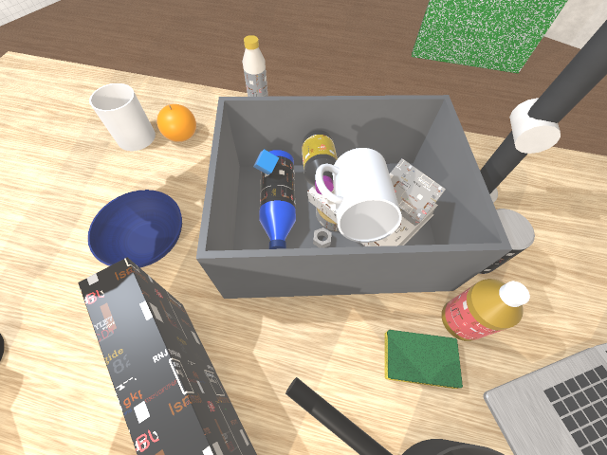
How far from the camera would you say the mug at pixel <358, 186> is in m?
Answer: 0.391 m
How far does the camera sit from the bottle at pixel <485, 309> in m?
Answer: 0.416 m
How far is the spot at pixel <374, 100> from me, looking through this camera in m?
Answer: 0.536 m
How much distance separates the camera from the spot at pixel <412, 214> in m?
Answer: 0.477 m
